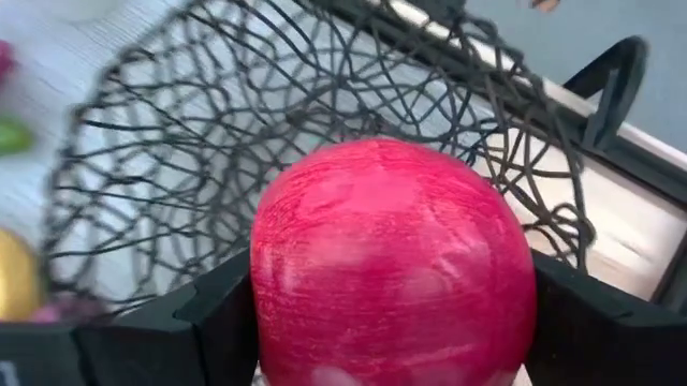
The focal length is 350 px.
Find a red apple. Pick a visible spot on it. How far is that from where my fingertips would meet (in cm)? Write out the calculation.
Where the fingertips would meet: at (379, 253), depth ≈ 10.9 cm
Red apple: at (392, 268), depth ≈ 6.8 cm
Ahead = object depth − fingertip depth = 6.8 − 10.9 = -4.1 cm
Right of the fingertips ≈ -0.2 cm
Down from the fingertips ≈ -0.4 cm
Distance = √(ahead² + right² + down²) = √((-4.1)² + (-0.2)² + (-0.4)²) = 4.1 cm
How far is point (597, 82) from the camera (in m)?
0.289
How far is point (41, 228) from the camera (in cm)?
32.1
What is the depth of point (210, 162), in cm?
31.6
